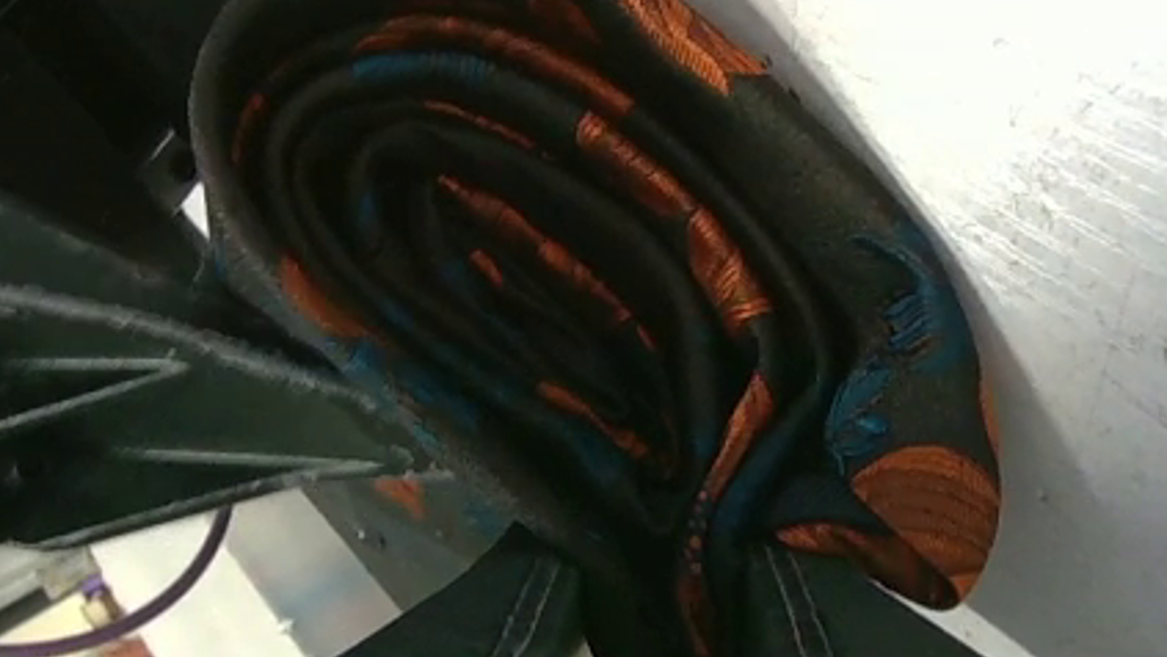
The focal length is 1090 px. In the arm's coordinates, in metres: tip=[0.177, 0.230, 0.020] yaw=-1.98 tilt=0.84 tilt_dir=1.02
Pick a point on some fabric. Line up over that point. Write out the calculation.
Fabric: pixel (503, 178)
Where the gripper would land: (746, 403)
Offset right in the picture ≈ -0.016 m
Offset up in the picture ≈ 0.043 m
Picture right, in the arm's axes = (cos(yaw), sin(yaw)) = (cos(-1.98), sin(-1.98)) = (-0.398, -0.917)
Picture up, in the arm's axes = (-sin(yaw), cos(yaw)) = (0.917, -0.398)
Move = offset right × picture right + offset up × picture up = -0.016 × (-0.398, -0.917) + 0.043 × (0.917, -0.398) = (0.046, -0.002) m
Target = tip + move = (0.177, 0.230) + (0.046, -0.002) = (0.223, 0.228) m
Length of the move = √(0.046² + (-0.002)²) = 0.046 m
Lined up before the move (within 0.02 m)? 0.046 ≥ 0.02, so no
